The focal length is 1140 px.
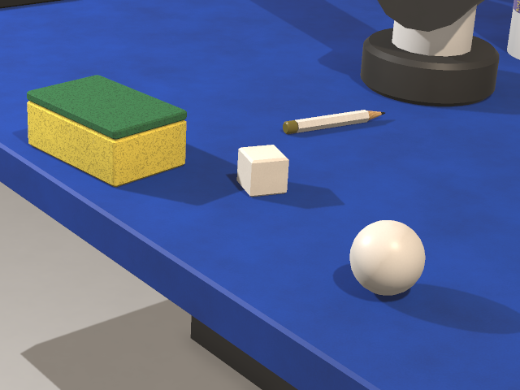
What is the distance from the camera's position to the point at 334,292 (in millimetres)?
611

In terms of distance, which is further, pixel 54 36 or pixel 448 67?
pixel 54 36

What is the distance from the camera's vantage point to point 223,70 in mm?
950

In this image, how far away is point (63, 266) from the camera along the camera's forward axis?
2278 millimetres

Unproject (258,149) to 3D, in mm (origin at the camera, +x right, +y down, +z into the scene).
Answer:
(-1, -29, 726)

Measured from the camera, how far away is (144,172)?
2.401ft

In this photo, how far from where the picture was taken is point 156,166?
73.8 centimetres

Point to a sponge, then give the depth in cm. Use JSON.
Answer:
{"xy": [106, 129], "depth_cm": 70.8}

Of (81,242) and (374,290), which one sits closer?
(374,290)

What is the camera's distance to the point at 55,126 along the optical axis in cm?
74.6

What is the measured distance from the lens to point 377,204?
718 millimetres

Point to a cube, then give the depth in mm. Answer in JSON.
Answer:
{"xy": [262, 171], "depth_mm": 712}

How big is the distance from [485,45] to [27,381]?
1208 mm

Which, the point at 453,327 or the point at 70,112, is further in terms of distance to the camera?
the point at 70,112

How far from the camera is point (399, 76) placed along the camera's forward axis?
0.891m

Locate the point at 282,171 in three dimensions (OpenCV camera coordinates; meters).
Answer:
(0.014, -0.015, 0.717)

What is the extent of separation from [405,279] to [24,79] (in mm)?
426

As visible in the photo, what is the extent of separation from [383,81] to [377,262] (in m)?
0.339

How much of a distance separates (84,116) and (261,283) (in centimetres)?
18.3
